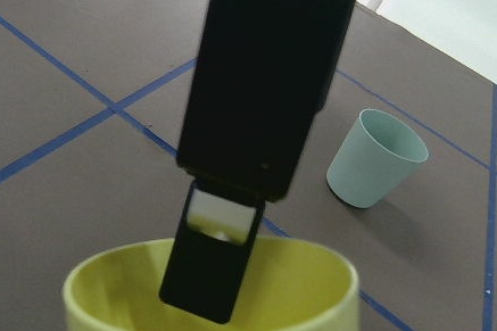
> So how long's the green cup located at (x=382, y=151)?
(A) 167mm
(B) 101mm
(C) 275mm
(B) 101mm
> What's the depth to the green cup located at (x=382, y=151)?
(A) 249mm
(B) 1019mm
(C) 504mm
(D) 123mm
(C) 504mm
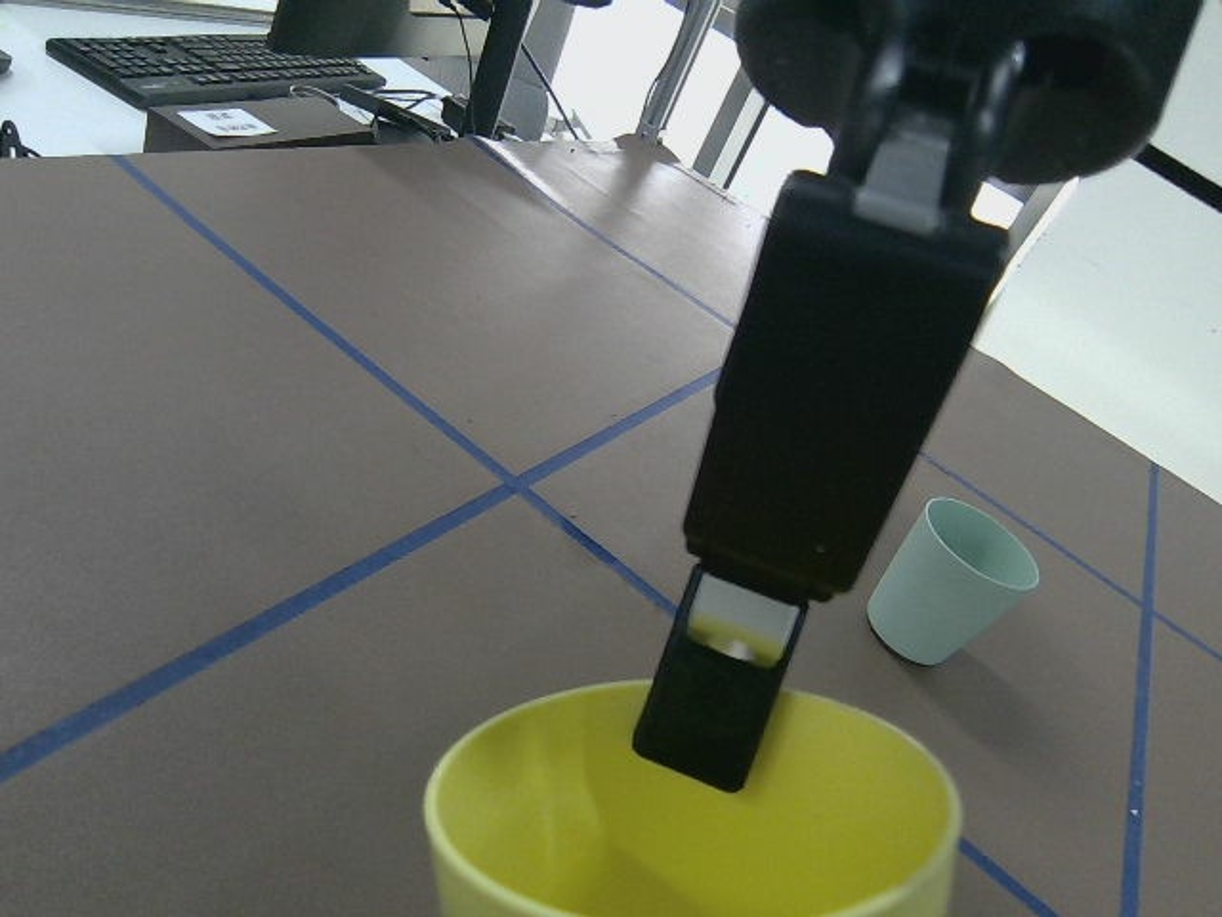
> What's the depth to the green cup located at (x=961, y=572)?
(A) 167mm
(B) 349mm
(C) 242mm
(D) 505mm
(D) 505mm
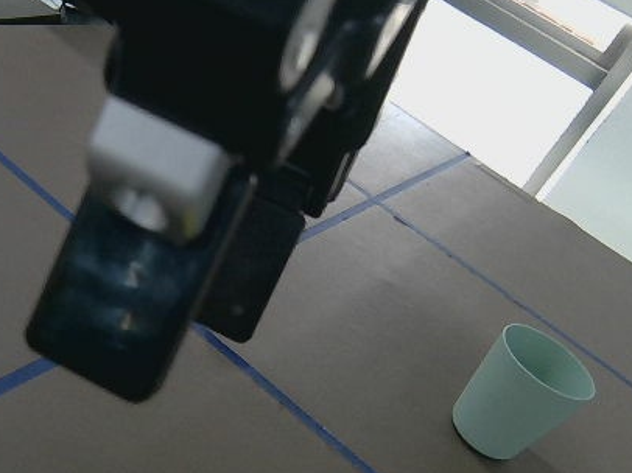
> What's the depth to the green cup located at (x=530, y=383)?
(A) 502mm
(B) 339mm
(A) 502mm
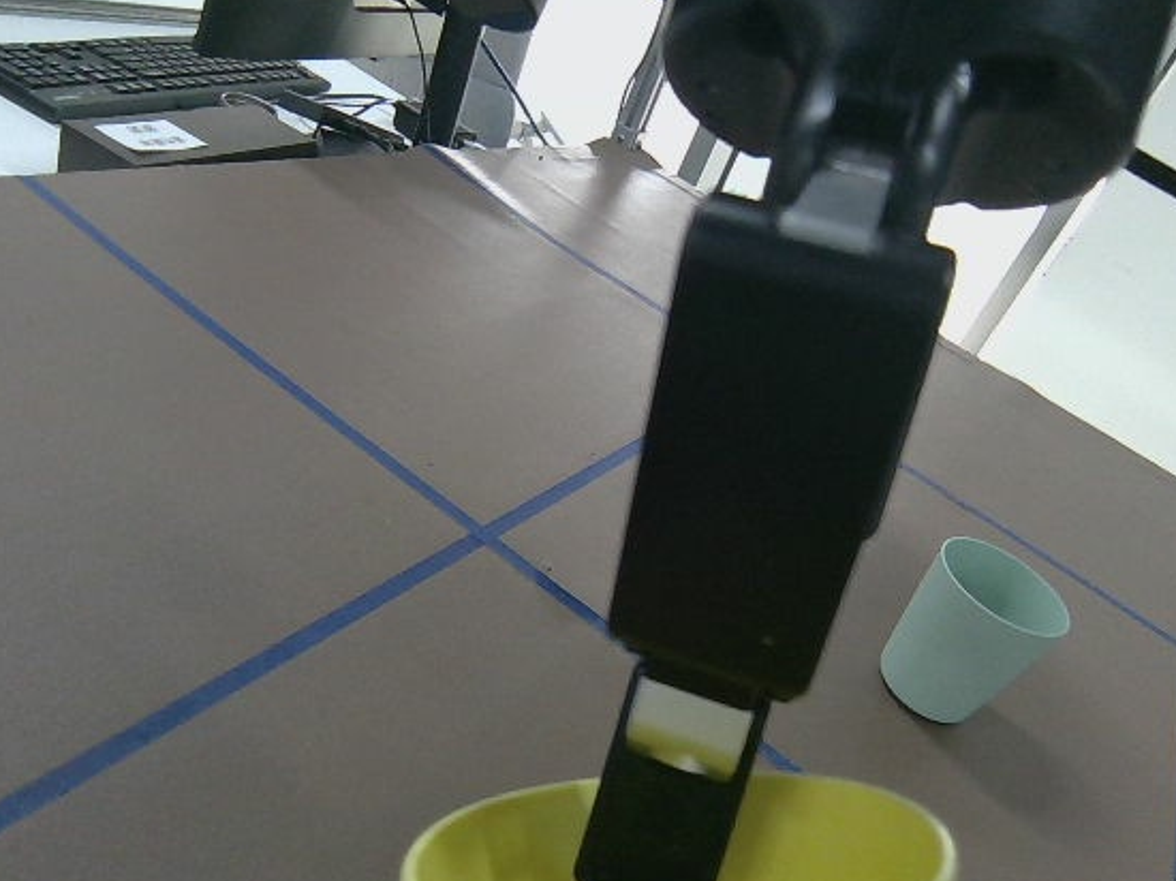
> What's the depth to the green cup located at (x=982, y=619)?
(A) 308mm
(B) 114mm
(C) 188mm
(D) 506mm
(D) 506mm
